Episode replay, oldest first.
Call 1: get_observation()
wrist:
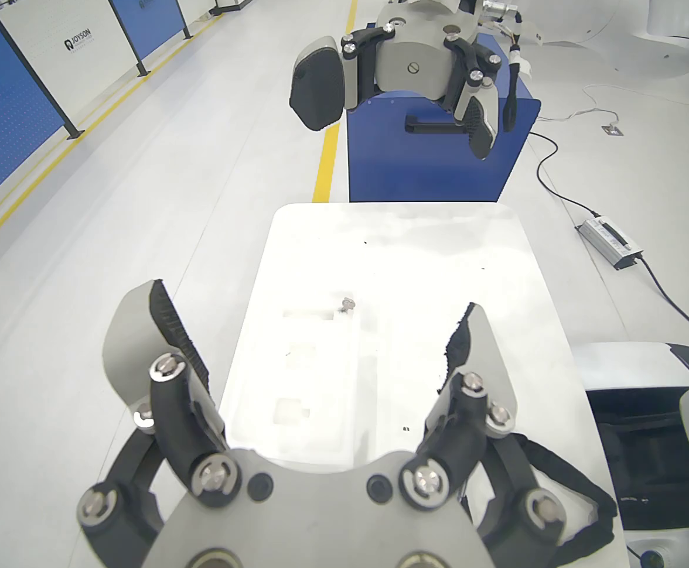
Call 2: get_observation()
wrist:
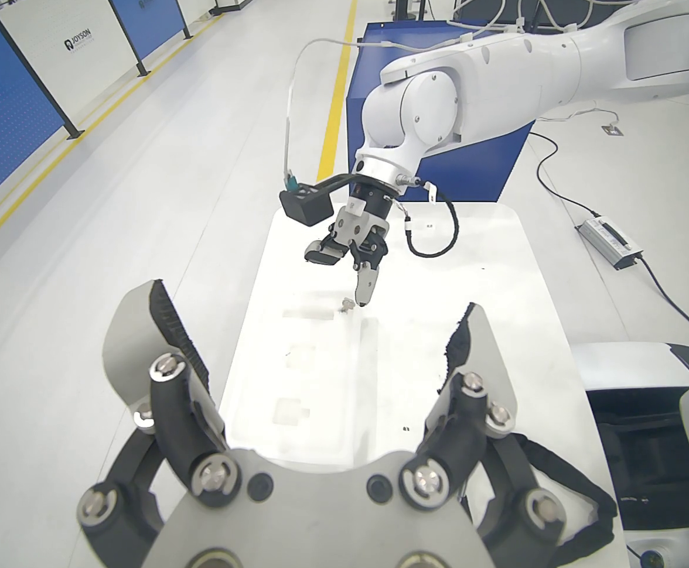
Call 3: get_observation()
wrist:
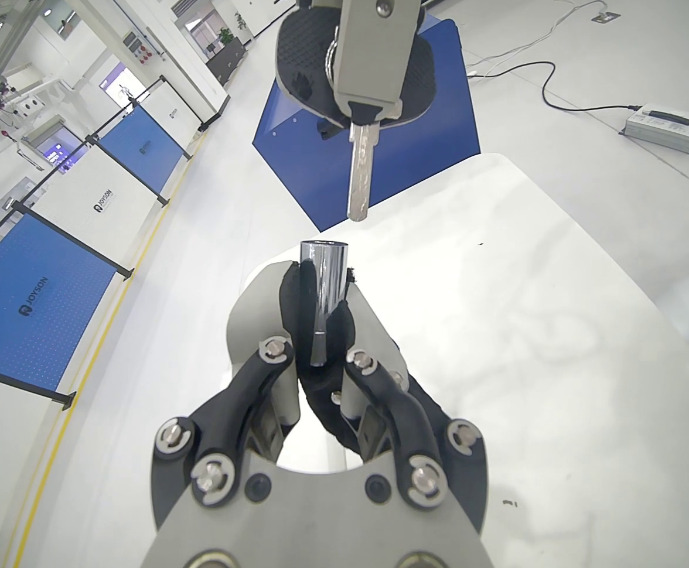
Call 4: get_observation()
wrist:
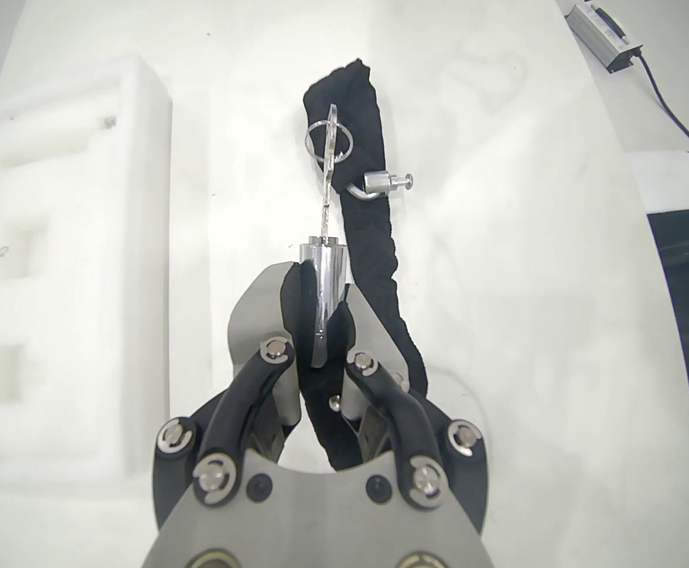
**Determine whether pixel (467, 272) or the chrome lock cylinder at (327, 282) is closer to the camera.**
chrome lock cylinder at (327, 282)

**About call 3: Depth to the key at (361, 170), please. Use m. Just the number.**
0.10

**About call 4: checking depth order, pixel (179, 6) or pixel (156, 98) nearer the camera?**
pixel (156, 98)

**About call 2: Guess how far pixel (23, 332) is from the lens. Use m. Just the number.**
1.21

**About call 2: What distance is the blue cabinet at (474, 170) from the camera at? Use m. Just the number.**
0.72

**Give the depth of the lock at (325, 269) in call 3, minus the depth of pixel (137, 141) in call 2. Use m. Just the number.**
-2.12

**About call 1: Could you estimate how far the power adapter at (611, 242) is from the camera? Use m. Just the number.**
1.31

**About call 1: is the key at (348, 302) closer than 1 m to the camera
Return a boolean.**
True

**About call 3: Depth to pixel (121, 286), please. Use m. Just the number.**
2.93

